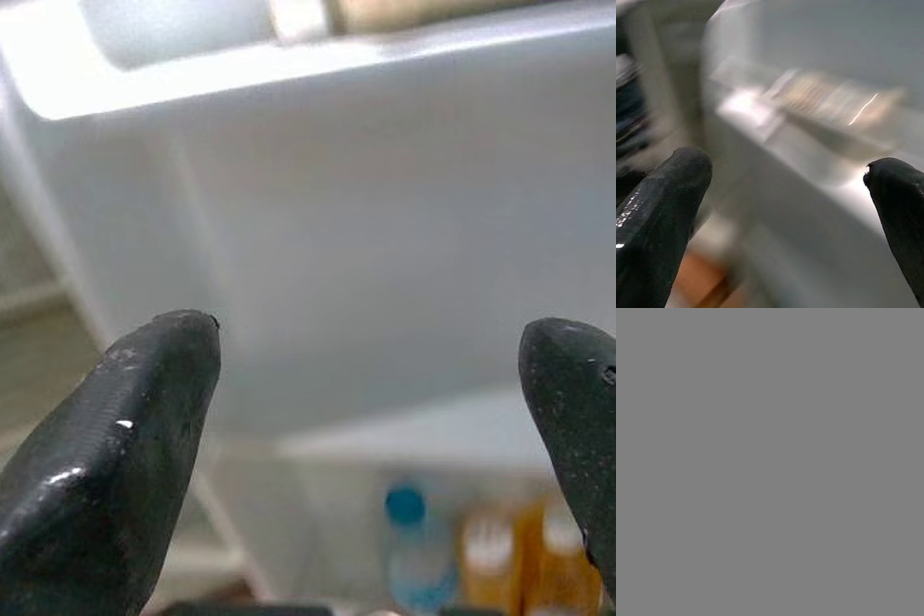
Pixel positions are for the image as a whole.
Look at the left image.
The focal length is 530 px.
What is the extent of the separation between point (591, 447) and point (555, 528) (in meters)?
0.388

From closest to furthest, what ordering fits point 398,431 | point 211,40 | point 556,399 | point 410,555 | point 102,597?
point 102,597 < point 556,399 < point 211,40 < point 398,431 < point 410,555

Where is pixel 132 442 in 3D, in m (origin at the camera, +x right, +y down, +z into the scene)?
(-0.021, 0.016, 0.064)

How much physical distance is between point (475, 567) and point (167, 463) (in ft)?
1.439

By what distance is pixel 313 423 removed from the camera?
1.238 feet

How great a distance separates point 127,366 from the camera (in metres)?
0.073

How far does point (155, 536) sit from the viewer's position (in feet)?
0.236

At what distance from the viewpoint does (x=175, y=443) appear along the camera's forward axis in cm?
7.8

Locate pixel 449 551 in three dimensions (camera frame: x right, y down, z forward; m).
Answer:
(0.123, 0.210, 0.440)

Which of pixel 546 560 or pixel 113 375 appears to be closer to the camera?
pixel 113 375

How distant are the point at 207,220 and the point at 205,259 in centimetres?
3.1

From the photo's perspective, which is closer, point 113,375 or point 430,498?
point 113,375

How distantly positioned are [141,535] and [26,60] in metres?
0.251

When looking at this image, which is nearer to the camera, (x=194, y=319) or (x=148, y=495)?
(x=148, y=495)

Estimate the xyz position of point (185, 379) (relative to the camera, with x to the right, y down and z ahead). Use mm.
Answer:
(-19, 11, 83)

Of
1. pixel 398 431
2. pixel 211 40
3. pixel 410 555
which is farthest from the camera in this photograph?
pixel 410 555

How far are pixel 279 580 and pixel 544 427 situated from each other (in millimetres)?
461

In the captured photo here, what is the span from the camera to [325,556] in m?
0.484

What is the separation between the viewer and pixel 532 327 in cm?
9.8

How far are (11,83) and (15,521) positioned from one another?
25.7cm

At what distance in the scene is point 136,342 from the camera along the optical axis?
0.080m

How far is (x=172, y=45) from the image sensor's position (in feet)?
0.751

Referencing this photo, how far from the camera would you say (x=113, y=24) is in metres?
0.232
